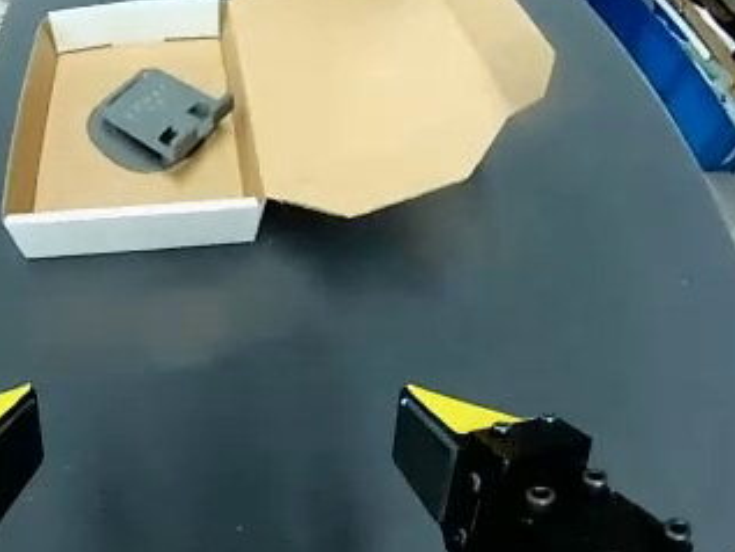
Give me the range from the camera to the surface at (214,304). I need it in cm.
25.7 cm
Do you think the surface at (543,168) or the surface at (35,151) is closer to the camera?
The surface at (35,151)
What's the camera depth reading for the surface at (142,258), in cm?
25.7 cm
Quick one: the surface at (311,369) or the surface at (504,316), which is farther out from the camera?
The surface at (504,316)
From the camera, how far is the surface at (212,28), in cm?
34.0 cm
